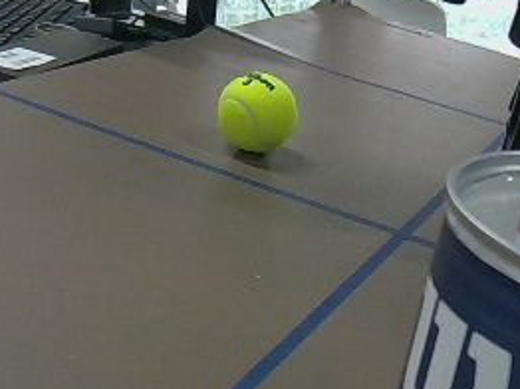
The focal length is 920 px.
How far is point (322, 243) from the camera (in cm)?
66.7
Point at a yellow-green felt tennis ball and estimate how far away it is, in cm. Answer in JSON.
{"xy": [257, 104], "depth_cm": 76.3}
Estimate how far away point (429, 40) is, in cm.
137.2
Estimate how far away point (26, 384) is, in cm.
45.1
